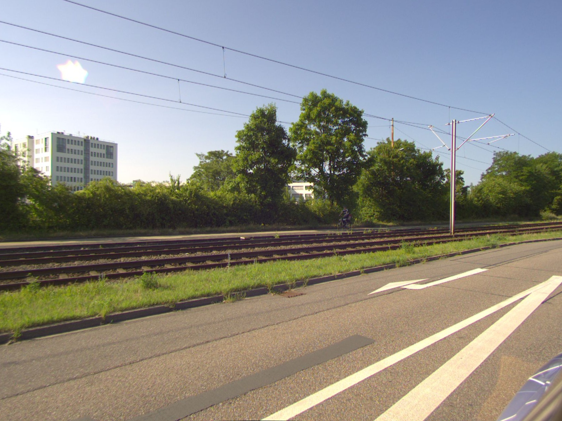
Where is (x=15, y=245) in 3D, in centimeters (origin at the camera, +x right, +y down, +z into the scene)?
(-1062, 133, 1336)

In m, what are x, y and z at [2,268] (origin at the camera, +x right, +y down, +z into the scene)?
(-7.29, 1.47, 8.72)

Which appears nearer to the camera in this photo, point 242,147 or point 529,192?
point 242,147

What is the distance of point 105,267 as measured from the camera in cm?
906

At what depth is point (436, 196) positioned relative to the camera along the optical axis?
42510 mm

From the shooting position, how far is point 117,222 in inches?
781

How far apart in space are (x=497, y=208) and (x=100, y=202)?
5800cm

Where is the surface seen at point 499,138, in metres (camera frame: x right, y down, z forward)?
(13.06, -4.18, 21.71)

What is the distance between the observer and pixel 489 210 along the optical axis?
177 feet

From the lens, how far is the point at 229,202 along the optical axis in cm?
2464

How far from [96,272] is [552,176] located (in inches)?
3196

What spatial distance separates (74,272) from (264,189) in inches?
748

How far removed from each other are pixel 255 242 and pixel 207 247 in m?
3.65

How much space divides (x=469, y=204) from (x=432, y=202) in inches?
349

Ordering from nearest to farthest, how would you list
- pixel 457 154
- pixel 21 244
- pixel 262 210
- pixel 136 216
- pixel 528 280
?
pixel 528 280 → pixel 21 244 → pixel 136 216 → pixel 457 154 → pixel 262 210

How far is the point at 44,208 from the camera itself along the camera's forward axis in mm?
17482

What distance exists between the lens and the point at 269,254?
1253cm

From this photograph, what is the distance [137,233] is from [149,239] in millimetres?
3499

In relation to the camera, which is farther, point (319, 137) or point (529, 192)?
point (529, 192)

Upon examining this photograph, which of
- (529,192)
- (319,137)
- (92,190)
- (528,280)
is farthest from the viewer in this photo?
(529,192)

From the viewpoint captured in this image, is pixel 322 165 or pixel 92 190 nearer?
pixel 92 190

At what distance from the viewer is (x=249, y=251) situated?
1205 centimetres

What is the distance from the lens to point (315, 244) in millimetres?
15790
